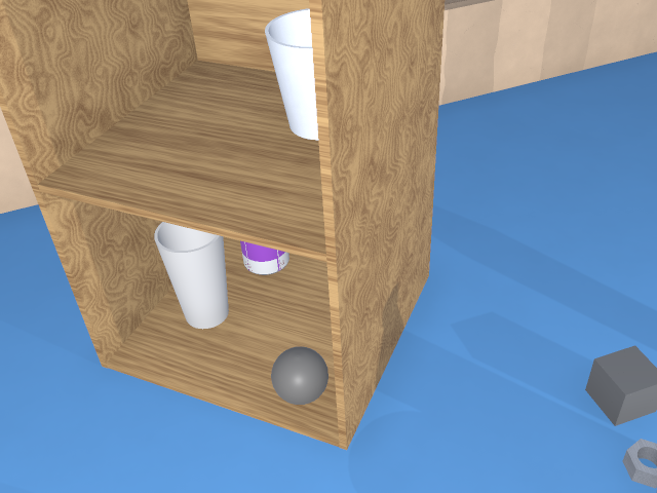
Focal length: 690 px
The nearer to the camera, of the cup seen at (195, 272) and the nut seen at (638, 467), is the nut.
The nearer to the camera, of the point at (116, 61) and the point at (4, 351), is the point at (116, 61).
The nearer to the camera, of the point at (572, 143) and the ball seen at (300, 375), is the ball seen at (300, 375).
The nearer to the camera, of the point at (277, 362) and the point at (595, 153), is the point at (277, 362).
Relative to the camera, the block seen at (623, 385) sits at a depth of 594 mm.
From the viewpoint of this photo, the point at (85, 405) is 663 mm away.
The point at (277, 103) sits 643 mm from the camera.
